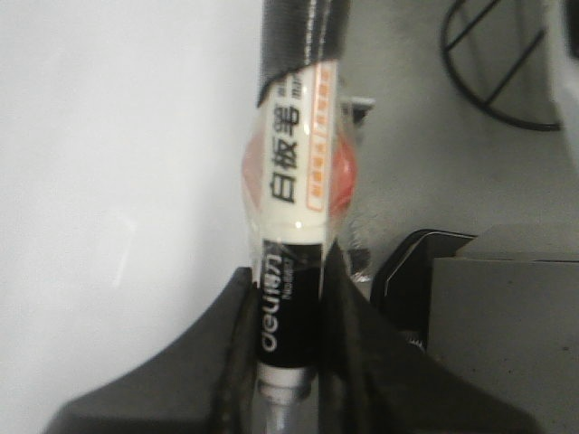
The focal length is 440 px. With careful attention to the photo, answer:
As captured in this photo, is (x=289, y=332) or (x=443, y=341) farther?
(x=443, y=341)

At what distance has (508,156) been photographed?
1.105 meters

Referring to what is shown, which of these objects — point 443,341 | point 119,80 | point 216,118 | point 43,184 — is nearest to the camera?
point 43,184

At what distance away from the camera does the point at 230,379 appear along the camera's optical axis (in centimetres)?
6.7

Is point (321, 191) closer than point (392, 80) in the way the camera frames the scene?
Yes

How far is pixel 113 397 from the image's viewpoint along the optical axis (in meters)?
0.061

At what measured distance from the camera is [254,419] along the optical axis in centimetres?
9.7

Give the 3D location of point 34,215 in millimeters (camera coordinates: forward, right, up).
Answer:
(263, -150, -11)

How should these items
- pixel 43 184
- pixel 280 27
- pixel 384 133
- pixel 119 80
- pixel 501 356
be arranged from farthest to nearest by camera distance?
pixel 384 133 → pixel 501 356 → pixel 119 80 → pixel 43 184 → pixel 280 27

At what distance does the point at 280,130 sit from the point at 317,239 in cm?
2.7

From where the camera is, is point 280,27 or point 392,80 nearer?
point 280,27

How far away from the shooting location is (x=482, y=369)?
0.657 m

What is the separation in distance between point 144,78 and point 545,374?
0.558 m

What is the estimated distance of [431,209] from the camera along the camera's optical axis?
1.072 meters

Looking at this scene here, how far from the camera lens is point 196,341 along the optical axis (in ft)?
0.266

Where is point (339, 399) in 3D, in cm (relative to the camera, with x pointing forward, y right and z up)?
(8.0, 0.9, -3.6)

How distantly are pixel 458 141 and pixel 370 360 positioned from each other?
1136 millimetres

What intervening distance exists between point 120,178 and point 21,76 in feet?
0.269

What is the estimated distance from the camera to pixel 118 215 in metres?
0.278

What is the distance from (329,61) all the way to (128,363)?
24.0 centimetres

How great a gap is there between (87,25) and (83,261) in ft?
0.477

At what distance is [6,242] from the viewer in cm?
25.9

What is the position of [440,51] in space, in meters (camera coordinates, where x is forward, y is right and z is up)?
(1.199, 0.402, 0.389)
